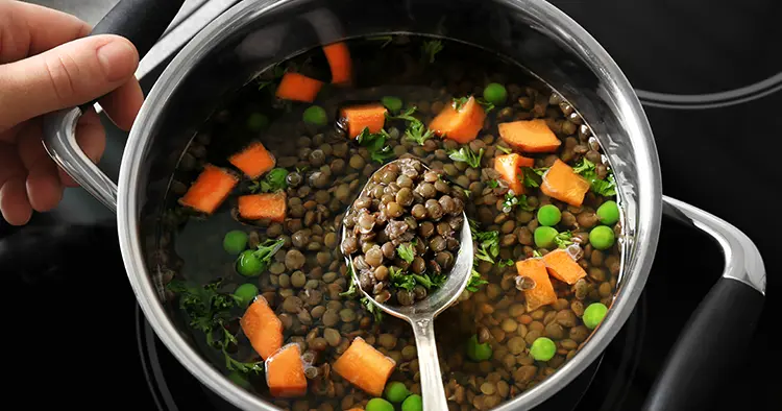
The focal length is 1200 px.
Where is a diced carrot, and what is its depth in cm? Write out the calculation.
Pixel: (365, 367)
Opposite edges: (342, 354), (387, 380)
Size in the image = sqrt((387 - 342)^2 + (380 - 354)^2) = 52 px
Real size: about 1.7 cm
Depth = focal length * real size / size in the image = 1200 * 1.7 / 52 = 39.2 cm
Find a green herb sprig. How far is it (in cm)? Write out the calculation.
Pixel: (213, 318)
Opposite edges: (178, 280), (255, 373)
Size in the image = sqrt((255 - 178)^2 + (373 - 280)^2) = 121 px
Real size: about 4.1 cm
Depth = focal length * real size / size in the image = 1200 * 4.1 / 121 = 40.7 cm
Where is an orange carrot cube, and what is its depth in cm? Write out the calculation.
Pixel: (530, 136)
Opposite edges: (497, 128), (561, 143)
Size in the image = sqrt((561 - 497)^2 + (143 - 128)^2) = 66 px
Real size: about 2.3 cm
Depth = focal length * real size / size in the image = 1200 * 2.3 / 66 = 41.8 cm
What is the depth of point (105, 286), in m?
0.441
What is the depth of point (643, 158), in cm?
39.9
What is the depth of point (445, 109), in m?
0.433
